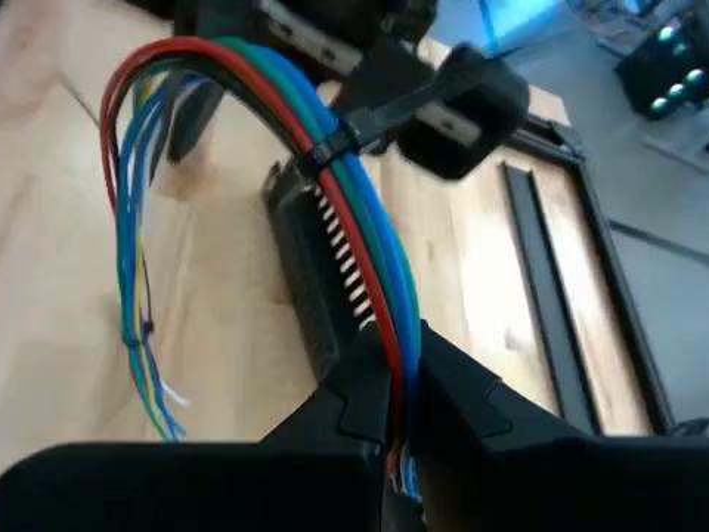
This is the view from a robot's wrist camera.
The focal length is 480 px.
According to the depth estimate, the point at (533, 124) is 0.731 m from the camera.
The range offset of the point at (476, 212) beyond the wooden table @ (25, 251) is 0.250 m.
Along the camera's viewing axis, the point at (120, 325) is 0.341 m out.
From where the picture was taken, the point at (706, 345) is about 2.437 m away.
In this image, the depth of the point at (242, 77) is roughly 0.088 m.
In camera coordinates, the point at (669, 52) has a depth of 3.335 m.
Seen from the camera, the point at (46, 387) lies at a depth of 0.304 m.
